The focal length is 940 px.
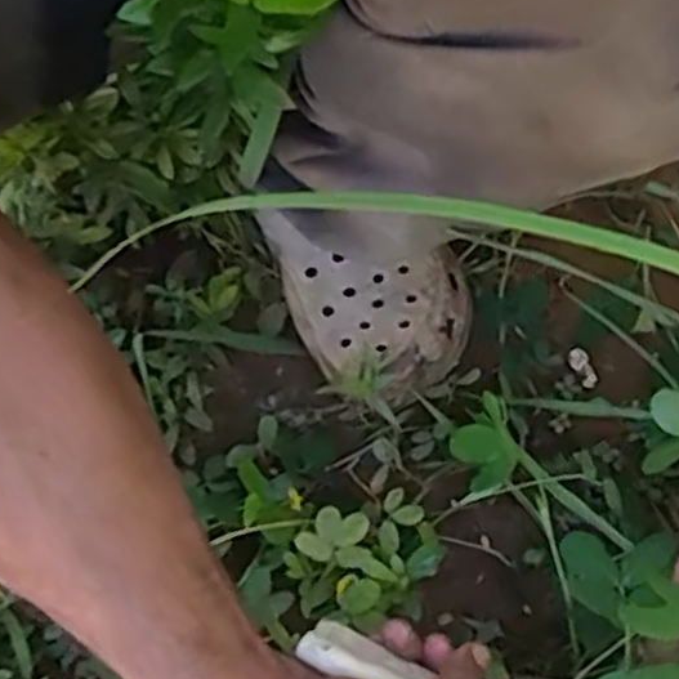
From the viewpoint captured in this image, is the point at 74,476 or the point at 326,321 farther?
the point at 326,321

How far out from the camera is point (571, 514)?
1.642 feet

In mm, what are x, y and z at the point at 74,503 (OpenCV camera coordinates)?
(-93, 58, 334)

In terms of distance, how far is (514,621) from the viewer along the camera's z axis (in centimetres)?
52.5

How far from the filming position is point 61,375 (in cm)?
33.4

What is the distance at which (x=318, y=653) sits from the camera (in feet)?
1.305

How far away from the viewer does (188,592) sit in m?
0.358

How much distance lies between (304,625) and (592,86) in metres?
0.323

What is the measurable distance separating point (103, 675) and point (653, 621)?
0.980ft

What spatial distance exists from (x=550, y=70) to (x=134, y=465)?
20.0 cm

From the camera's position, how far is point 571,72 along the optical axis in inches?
10.15

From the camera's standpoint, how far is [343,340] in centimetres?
55.5

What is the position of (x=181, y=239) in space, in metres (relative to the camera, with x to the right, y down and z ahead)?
(-0.104, -0.066, 0.639)

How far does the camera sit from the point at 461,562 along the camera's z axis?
0.542m

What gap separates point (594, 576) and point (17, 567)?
247 millimetres

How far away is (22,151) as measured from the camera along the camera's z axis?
0.483 metres

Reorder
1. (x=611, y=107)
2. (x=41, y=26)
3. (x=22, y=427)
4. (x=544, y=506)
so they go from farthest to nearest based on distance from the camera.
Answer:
1. (x=544, y=506)
2. (x=41, y=26)
3. (x=22, y=427)
4. (x=611, y=107)

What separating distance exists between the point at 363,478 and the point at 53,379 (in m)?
0.255

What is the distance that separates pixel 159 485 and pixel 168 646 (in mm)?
60

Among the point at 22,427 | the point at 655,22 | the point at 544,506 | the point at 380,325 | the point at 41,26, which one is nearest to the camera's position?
the point at 655,22

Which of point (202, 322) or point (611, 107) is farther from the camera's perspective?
point (202, 322)

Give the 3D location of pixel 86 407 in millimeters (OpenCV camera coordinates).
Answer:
(-89, 25, 339)

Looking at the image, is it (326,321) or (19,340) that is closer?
(19,340)
